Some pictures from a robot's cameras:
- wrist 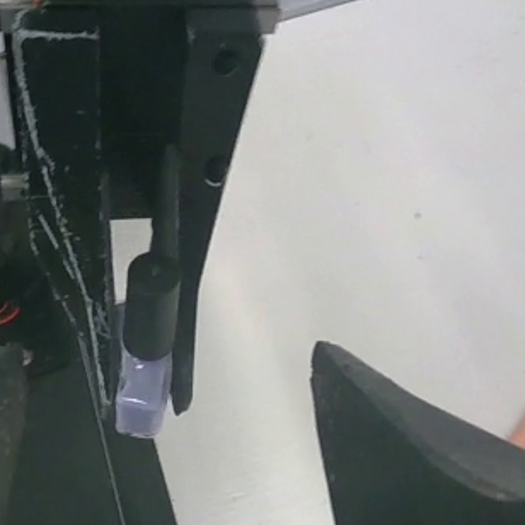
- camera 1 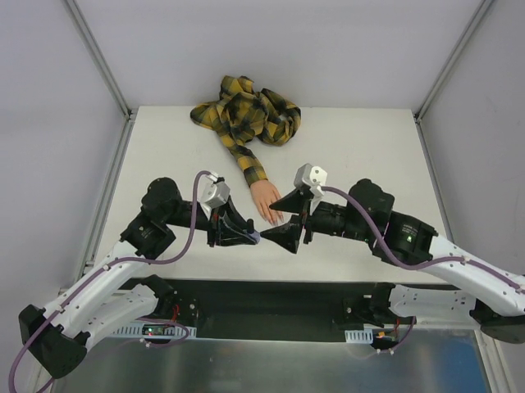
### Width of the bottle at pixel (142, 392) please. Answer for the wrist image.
0.015 metres

